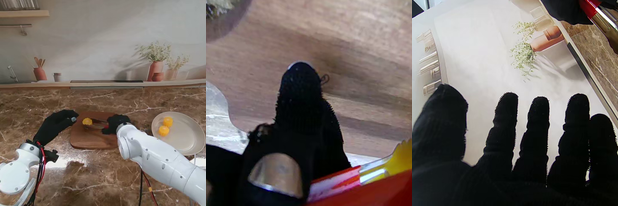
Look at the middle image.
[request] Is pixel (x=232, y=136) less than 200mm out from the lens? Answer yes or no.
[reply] No.
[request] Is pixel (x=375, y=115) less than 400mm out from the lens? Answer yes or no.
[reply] Yes.
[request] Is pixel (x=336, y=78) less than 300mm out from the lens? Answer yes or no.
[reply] Yes.
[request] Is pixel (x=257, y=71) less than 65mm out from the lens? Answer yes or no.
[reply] No.
